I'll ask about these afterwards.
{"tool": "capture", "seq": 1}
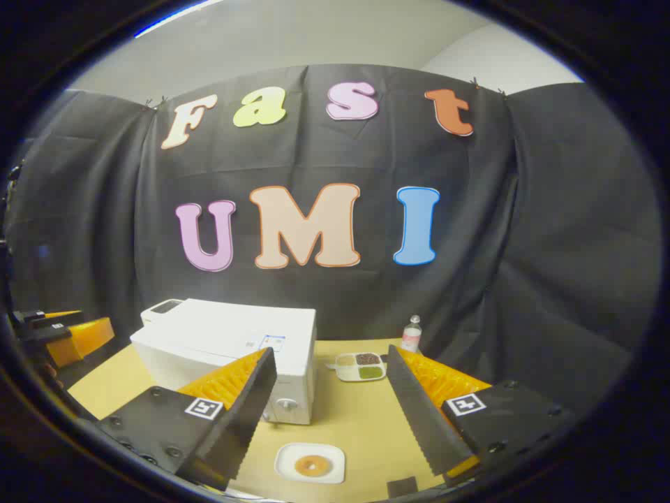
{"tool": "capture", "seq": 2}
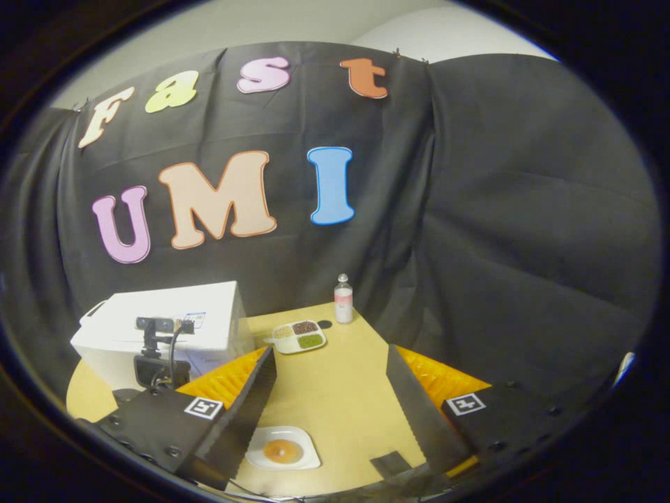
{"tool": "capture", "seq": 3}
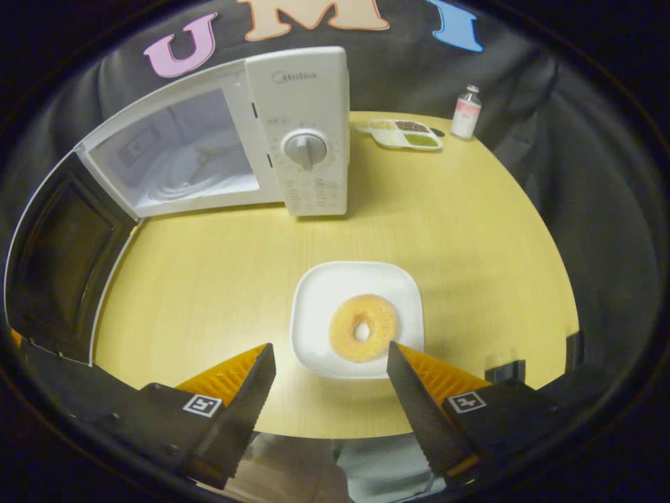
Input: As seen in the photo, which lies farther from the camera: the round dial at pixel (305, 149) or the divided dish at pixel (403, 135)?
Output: The divided dish
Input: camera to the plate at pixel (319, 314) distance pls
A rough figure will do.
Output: 24 cm
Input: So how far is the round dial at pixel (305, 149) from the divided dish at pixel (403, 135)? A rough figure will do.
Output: 34 cm
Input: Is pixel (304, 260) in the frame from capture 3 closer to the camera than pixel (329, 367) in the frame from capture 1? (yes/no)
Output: Yes
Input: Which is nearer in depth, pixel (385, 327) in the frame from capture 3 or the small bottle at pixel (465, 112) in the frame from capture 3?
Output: Pixel (385, 327) in the frame from capture 3
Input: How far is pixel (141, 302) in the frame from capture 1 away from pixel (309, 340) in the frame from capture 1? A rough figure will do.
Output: 77 cm
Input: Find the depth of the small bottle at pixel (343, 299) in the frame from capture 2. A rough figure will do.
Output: 69 cm
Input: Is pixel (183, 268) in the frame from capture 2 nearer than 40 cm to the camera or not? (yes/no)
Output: No
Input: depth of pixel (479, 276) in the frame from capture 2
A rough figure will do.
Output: 66 cm
